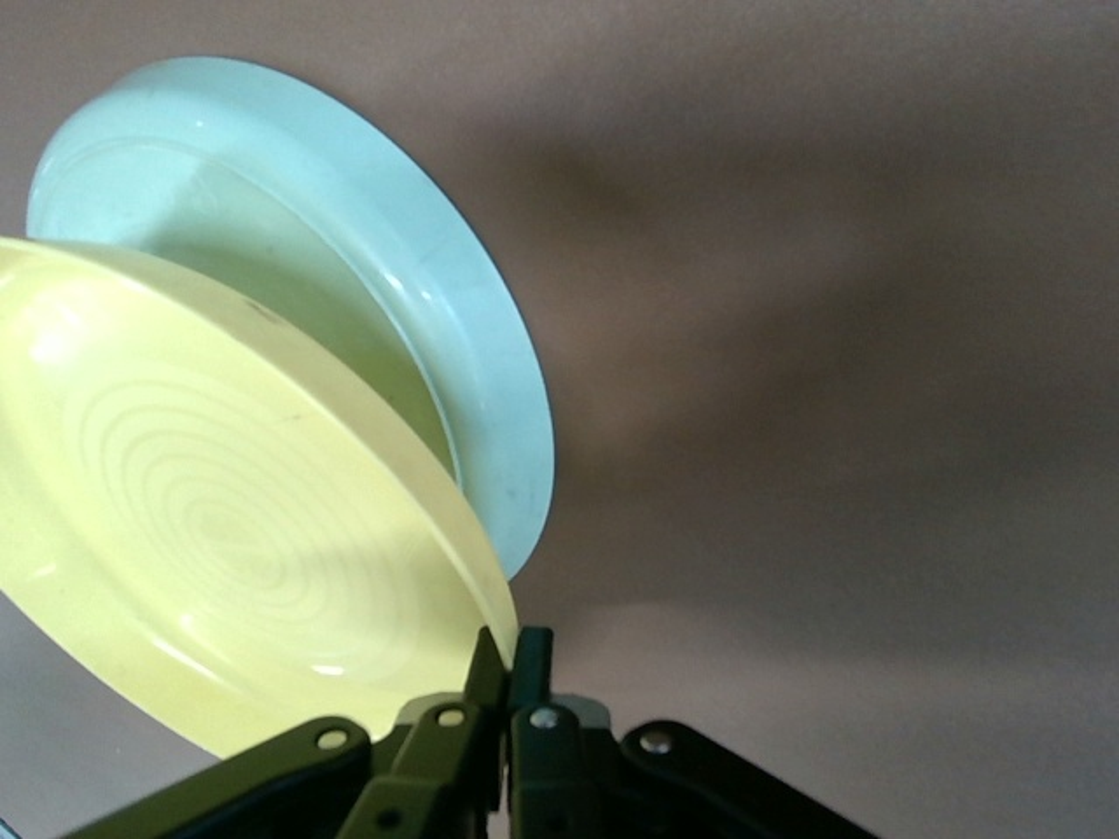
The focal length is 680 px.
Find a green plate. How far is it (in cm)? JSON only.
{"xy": [422, 298], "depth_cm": 15.4}
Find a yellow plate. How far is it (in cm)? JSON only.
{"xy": [212, 544], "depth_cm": 18.1}
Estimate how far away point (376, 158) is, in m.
0.153
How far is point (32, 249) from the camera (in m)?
0.122
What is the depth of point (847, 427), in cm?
14.4
